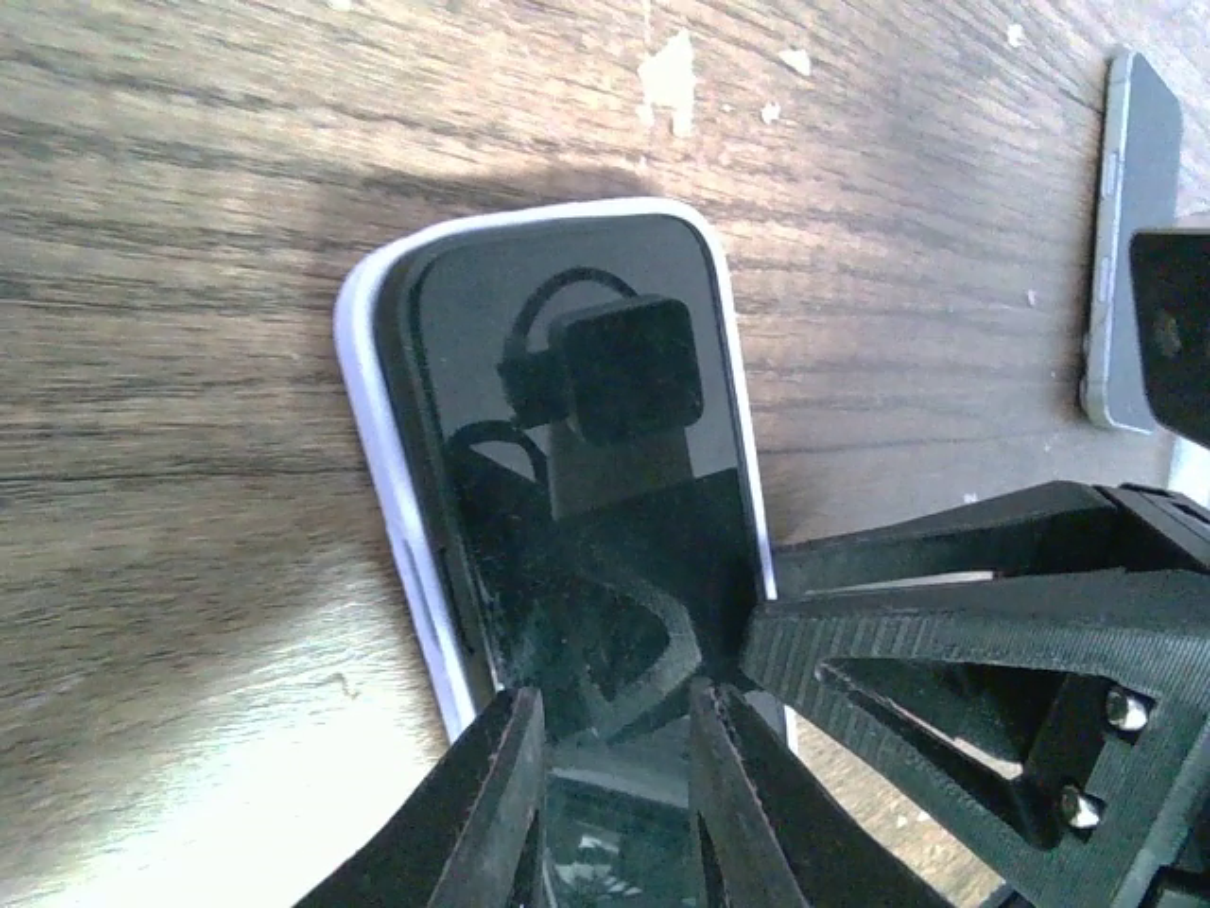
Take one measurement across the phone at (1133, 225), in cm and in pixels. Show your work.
Actual size: about 14.6 cm
Edges: (1116, 426), (1148, 64)
Size in pixels = sqrt((1148 - 1116)^2 + (426 - 64)^2) = 363 px
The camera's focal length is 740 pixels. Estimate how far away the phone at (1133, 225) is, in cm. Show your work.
Distance from the camera = focal length * actual size / size in pixels = 740 * 14.6 / 363 = 29.8 cm
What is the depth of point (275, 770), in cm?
11.1
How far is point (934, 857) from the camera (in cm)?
24.9
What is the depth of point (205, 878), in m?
0.106
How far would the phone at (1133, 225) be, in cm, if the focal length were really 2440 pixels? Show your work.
Distance from the camera = focal length * actual size / size in pixels = 2440 * 14.6 / 363 = 98.1 cm
